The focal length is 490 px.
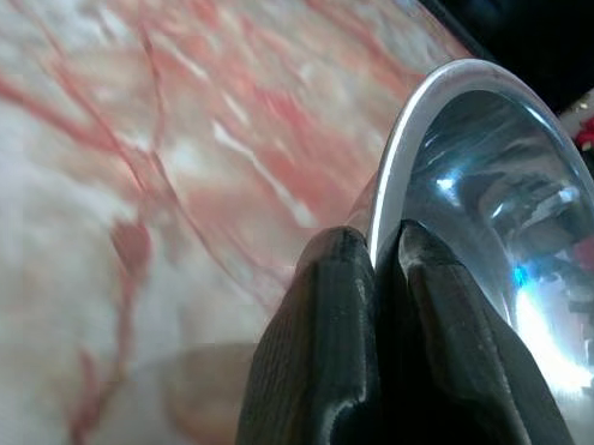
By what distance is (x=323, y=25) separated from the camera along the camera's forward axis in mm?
443

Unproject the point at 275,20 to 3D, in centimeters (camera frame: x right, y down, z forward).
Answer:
(-1.7, -15.9, 38.1)

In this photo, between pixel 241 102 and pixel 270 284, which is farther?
pixel 241 102

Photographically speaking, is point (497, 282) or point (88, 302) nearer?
point (88, 302)

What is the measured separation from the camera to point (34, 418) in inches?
5.17

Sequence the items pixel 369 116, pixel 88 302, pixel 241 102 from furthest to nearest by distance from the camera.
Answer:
pixel 369 116 → pixel 241 102 → pixel 88 302

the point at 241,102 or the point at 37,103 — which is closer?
the point at 37,103

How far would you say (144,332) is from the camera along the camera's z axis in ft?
0.538

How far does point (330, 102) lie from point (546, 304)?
0.216m

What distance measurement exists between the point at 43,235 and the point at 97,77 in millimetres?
92

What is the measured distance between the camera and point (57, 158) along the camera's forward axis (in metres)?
0.184

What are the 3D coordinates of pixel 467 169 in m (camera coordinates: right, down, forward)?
(0.062, -0.019, 0.171)

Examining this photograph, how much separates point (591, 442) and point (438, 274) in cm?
16.4

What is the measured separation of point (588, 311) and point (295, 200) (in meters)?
0.147

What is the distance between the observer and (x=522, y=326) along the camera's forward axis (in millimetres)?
198

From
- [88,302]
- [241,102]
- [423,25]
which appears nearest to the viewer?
[88,302]

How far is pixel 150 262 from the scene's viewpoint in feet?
0.597

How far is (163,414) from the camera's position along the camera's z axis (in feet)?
0.500

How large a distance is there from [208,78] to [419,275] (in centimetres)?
23.0

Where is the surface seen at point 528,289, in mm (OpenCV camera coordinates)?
(98, 29, 200)

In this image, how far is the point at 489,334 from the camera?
0.064 metres

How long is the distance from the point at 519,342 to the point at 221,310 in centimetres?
13.7

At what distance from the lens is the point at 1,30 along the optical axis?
8.07 inches
